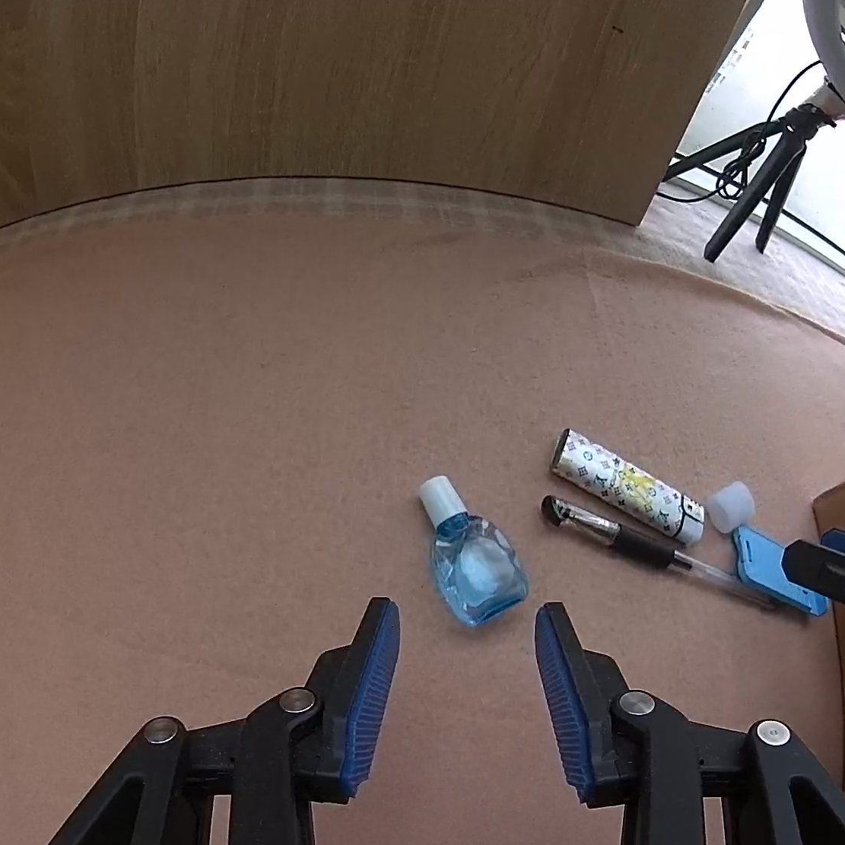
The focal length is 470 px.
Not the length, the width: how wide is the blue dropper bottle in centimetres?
I'd put it at 2.7 cm.
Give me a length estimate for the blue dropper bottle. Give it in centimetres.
It comes to about 5.6 cm.
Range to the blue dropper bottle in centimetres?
Looks like 16.2 cm.
